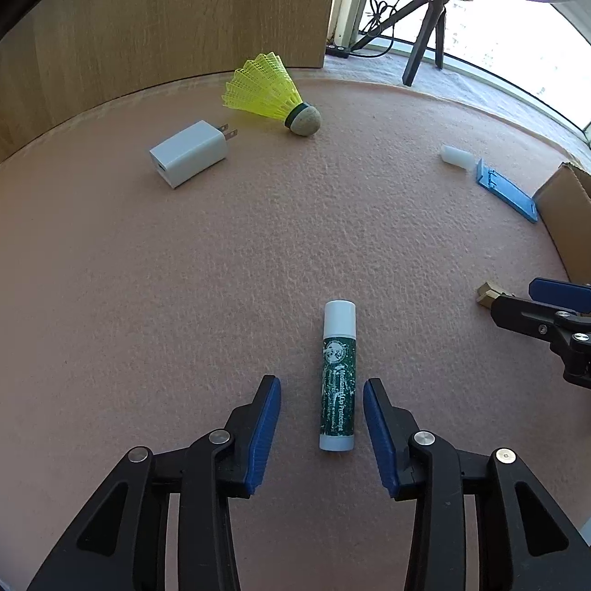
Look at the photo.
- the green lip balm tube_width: 1.5cm
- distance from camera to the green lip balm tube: 11.6cm
